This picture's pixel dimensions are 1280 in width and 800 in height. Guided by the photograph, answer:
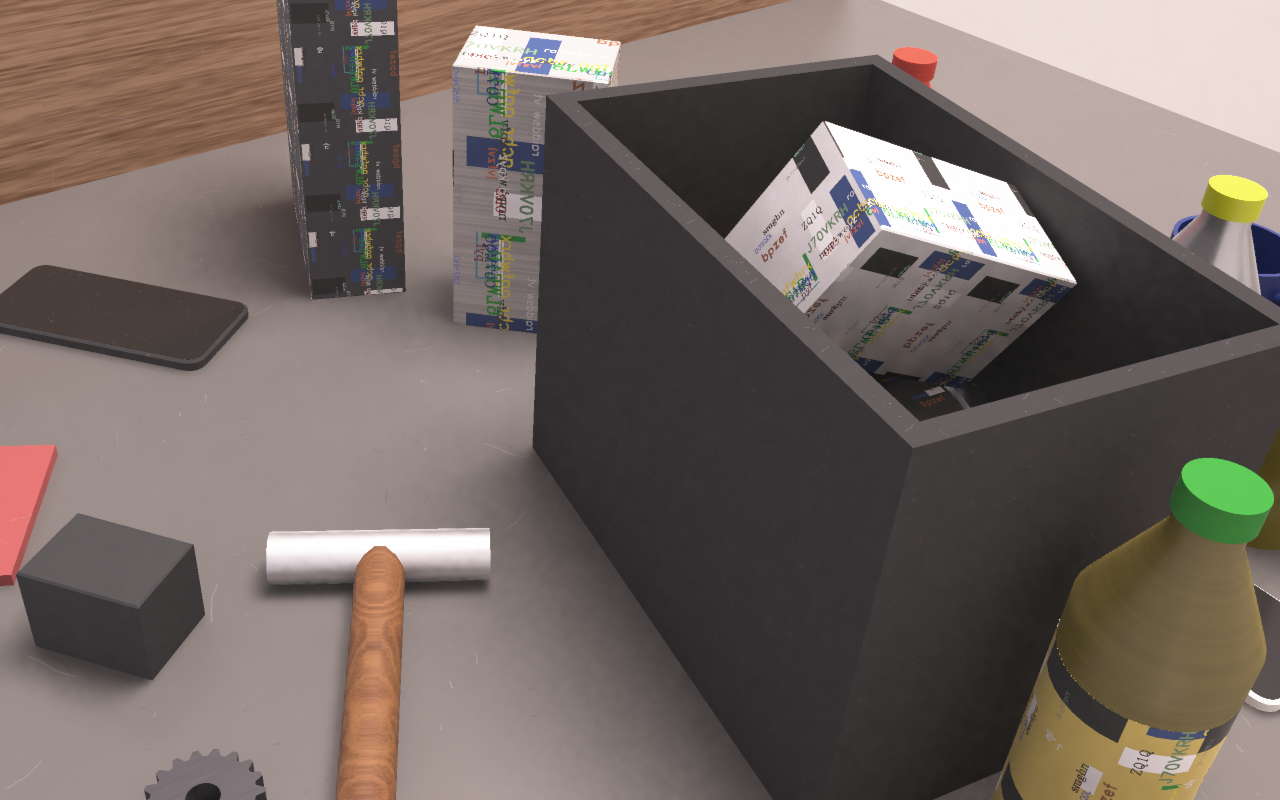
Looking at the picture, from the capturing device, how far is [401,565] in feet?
2.12

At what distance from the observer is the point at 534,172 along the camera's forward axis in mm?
793

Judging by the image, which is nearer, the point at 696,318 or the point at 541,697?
the point at 696,318

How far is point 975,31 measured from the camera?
301.8 centimetres

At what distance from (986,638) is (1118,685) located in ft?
0.23

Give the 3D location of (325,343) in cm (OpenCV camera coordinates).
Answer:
(-20.3, -3.6, 83.3)

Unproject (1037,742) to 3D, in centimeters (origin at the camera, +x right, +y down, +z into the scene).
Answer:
(15.5, 13.3, 50.4)

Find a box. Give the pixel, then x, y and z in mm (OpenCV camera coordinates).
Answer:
(508, 163), at (-80, -145, 791)

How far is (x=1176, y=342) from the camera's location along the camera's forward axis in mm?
558

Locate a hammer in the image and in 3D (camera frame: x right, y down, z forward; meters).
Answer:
(375, 626), at (-0.124, 0.106, 0.604)

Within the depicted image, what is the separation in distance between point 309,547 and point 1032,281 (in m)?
0.37

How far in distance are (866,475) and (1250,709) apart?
0.32 metres

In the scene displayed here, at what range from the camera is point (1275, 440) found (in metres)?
0.70

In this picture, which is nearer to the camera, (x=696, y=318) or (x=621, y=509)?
(x=696, y=318)

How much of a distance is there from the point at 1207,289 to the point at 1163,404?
84 mm

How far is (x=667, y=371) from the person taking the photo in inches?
22.77

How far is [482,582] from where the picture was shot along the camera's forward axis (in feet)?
2.20

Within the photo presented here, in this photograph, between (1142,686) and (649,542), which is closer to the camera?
(1142,686)

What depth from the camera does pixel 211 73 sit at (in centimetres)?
100.8
